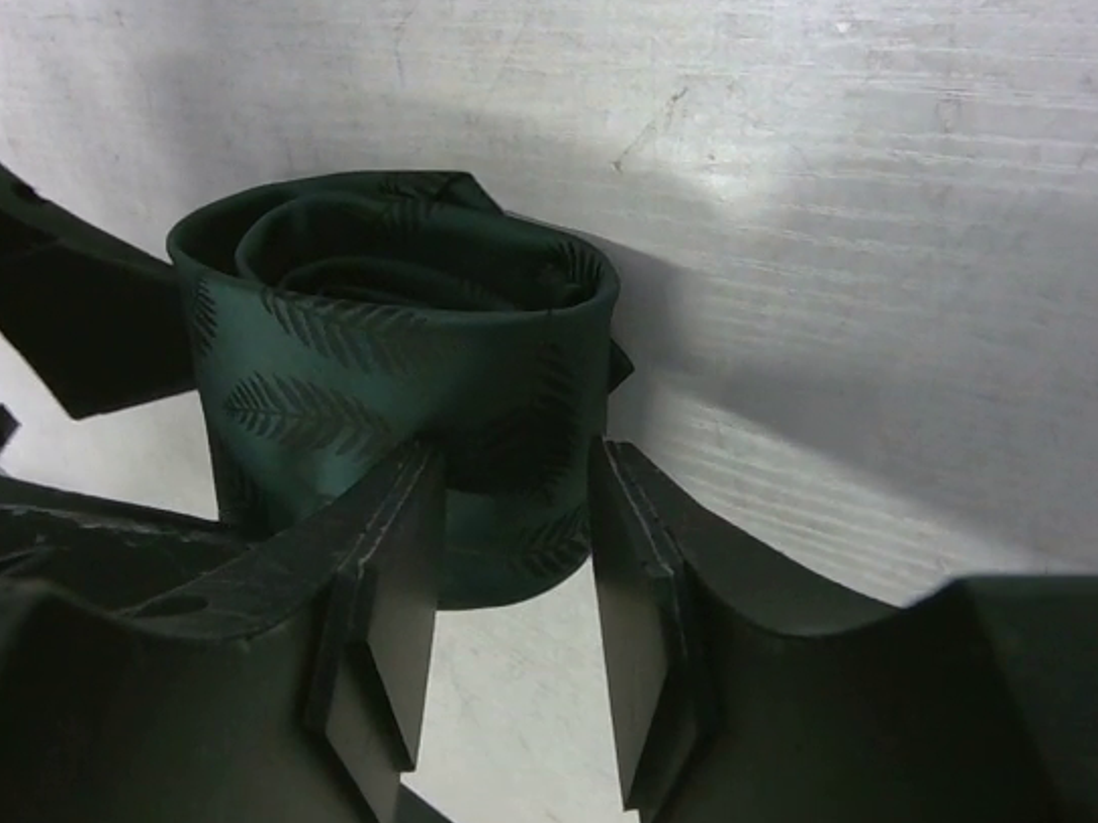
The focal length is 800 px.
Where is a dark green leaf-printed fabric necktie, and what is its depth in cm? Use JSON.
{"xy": [371, 308], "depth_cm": 13.7}
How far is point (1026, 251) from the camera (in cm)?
11.3
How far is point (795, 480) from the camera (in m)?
0.154
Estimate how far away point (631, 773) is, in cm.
10.2
